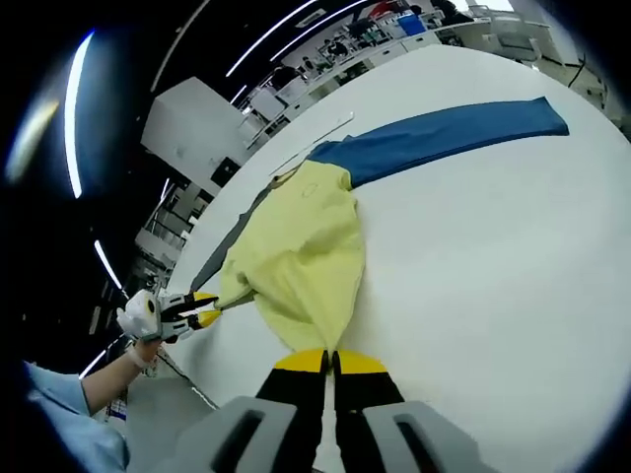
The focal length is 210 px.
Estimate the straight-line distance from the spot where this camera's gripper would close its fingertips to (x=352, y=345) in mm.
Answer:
21

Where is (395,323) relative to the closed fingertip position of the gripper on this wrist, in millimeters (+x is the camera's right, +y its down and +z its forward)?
(36, -6, 3)

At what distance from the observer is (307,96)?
70.04 inches

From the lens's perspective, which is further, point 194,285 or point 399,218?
point 194,285

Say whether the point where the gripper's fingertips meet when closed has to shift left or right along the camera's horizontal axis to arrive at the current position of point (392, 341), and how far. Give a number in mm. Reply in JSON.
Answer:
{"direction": "right", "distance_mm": 33}

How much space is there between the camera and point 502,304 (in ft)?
0.287

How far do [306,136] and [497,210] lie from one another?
0.554 m

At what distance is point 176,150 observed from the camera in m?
2.262

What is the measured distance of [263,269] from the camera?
218 millimetres

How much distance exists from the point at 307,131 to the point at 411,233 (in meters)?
0.559

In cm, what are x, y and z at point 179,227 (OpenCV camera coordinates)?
(-398.5, -66.9, 461.9)

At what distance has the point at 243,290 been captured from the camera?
0.285 m

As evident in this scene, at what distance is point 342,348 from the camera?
14.5 centimetres

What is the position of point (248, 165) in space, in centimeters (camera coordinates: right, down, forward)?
(-43.5, -48.7, 103.9)

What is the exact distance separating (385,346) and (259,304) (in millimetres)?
153

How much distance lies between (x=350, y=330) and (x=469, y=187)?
0.152m

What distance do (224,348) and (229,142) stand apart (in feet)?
9.647

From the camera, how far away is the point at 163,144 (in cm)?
212.3

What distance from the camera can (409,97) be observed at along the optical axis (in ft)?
0.931

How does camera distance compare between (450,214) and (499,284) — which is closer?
(499,284)

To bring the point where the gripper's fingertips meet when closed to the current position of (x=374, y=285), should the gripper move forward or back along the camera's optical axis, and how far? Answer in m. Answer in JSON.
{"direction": "forward", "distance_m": 0.030}

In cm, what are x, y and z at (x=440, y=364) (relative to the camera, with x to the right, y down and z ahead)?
(6.7, 6.6, 9.6)

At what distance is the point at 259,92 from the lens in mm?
1772

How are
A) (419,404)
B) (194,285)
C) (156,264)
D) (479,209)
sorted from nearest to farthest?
(419,404) → (479,209) → (194,285) → (156,264)

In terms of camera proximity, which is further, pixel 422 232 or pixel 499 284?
pixel 422 232

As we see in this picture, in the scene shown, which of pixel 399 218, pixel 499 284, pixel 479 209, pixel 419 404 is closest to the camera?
pixel 419 404

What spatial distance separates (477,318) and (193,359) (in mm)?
466
